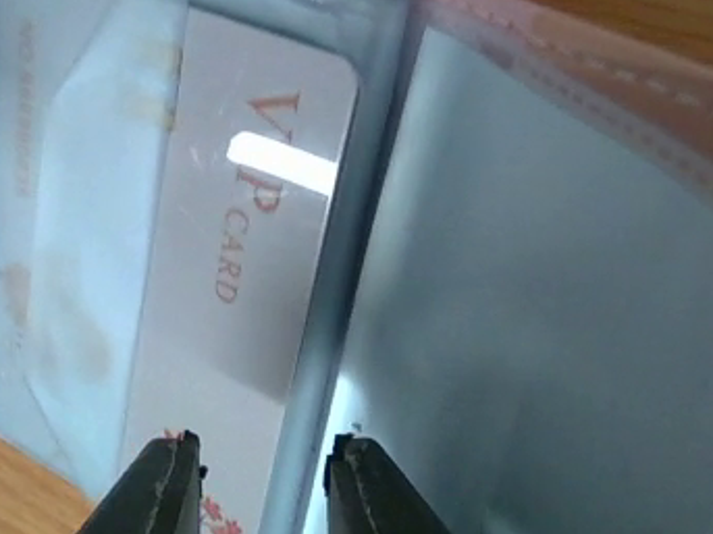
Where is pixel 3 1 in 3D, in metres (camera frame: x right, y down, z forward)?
(-0.049, -0.036, 0.105)

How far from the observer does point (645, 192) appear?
0.081 metres

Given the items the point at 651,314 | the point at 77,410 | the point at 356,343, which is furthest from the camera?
the point at 77,410

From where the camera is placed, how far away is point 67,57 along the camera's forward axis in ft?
0.338

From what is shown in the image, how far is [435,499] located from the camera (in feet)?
0.342

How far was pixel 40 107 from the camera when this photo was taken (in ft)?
0.358

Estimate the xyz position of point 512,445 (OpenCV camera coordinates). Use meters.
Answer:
(0.017, 0.019, 0.095)

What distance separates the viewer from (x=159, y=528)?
7.4cm

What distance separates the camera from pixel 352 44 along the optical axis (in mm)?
87

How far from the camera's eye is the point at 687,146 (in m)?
0.081

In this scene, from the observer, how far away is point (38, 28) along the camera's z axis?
103mm

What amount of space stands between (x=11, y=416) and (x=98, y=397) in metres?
0.028

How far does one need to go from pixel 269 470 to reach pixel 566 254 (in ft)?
0.178

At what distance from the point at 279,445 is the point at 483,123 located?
0.053 m

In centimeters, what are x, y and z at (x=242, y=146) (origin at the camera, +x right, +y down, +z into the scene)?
(-1.4, -1.4, 9.5)

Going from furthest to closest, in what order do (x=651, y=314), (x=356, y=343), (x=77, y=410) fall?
(x=77, y=410) > (x=356, y=343) > (x=651, y=314)

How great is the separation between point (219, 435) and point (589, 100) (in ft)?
0.222

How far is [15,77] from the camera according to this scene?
0.110 m

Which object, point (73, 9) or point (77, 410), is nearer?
point (73, 9)

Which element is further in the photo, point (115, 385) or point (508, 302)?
point (115, 385)

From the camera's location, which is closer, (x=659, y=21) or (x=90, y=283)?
(x=659, y=21)

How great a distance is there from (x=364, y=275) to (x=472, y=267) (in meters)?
0.015

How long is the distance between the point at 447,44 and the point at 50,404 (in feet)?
0.293
